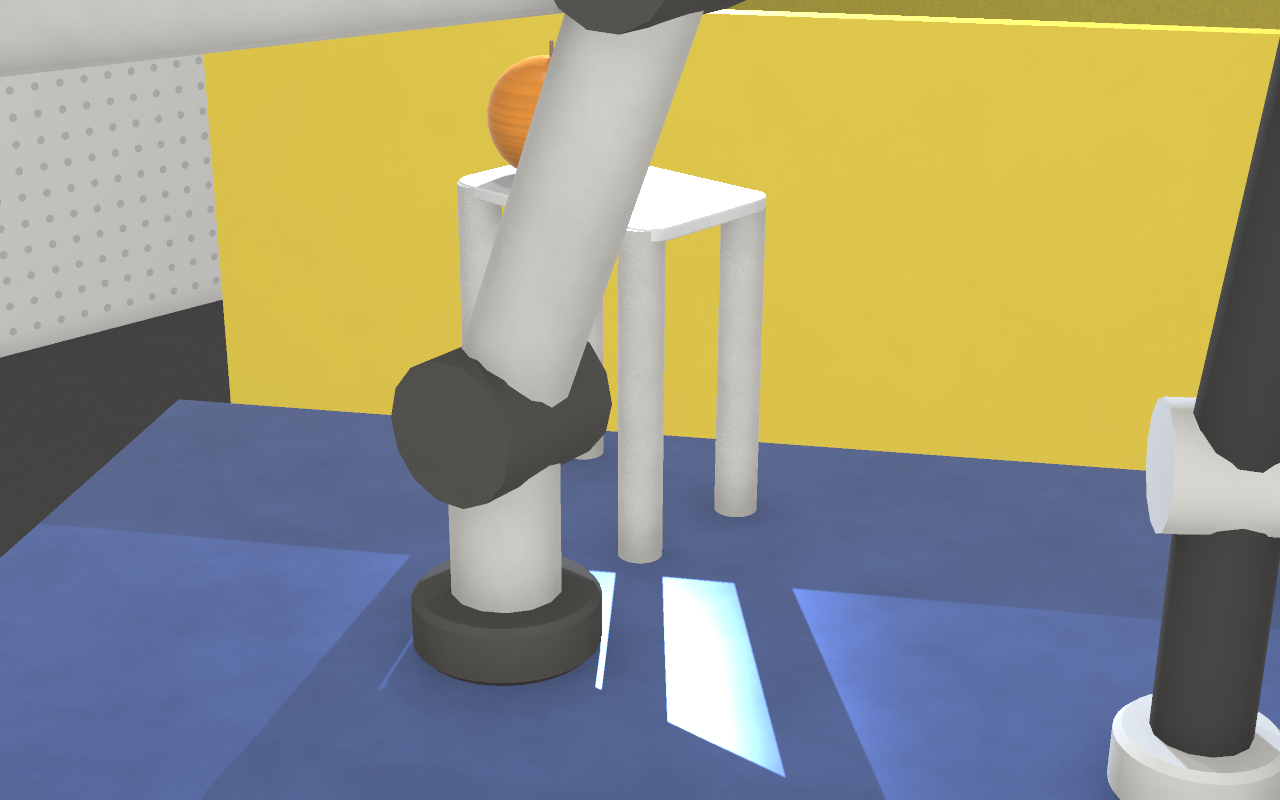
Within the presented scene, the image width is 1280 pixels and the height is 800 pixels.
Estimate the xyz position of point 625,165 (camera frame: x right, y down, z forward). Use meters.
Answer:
(-0.007, -0.113, 0.902)

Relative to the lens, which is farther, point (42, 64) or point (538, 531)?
point (538, 531)

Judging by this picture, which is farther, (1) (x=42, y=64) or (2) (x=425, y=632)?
(2) (x=425, y=632)

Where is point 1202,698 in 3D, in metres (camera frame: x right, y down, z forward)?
(0.265, 0.141, 0.883)

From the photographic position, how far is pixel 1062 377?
1.417m

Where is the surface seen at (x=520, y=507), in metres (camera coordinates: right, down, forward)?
(-0.064, 0.058, 1.004)

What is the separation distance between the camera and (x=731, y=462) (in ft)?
3.976

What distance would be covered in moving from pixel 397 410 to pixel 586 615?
154 millimetres

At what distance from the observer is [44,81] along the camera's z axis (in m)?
3.658

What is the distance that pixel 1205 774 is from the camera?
881 millimetres

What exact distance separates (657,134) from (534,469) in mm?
196

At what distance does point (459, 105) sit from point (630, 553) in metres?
0.434

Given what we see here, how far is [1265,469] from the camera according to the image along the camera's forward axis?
83.2cm

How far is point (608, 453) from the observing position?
132.3 centimetres

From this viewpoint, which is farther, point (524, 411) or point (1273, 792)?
point (524, 411)

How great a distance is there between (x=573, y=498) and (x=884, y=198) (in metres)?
0.343

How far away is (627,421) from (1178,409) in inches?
14.85

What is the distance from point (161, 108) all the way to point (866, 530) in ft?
9.732

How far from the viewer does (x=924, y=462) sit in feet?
4.303

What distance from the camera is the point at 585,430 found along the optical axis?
101.5 centimetres

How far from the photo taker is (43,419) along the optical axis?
3439 millimetres
